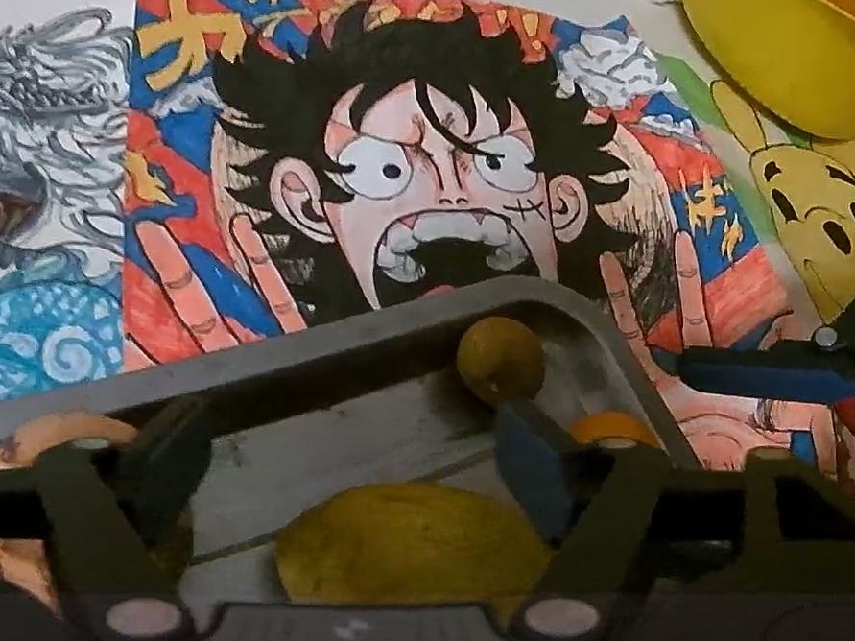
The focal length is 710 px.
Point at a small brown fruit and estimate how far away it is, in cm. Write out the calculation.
Position in the image: (503, 356)
Opposite edges: (455, 368), (543, 351)
Span in pixels = sqrt((543 - 455)**2 + (368 - 351)**2) = 90 px
Real span ~ 2.9 cm
Distance from the camera = focal length * real span / span in pixels = 710 * 2.9 / 90 = 22.9 cm
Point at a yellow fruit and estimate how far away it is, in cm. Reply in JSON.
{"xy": [415, 543], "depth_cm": 14.6}
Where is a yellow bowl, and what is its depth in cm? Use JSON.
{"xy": [798, 35], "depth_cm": 32.6}
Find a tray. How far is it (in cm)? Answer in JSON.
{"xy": [626, 370], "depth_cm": 23.1}
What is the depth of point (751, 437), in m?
0.234
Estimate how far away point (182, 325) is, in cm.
21.3
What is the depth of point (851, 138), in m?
0.405
